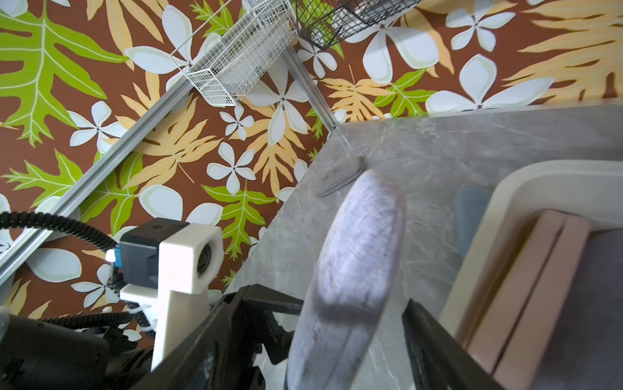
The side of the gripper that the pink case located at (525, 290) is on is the right.
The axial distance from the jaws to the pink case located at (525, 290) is 0.051 m.
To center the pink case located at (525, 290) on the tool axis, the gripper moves 0.155 m right and 0.041 m down.
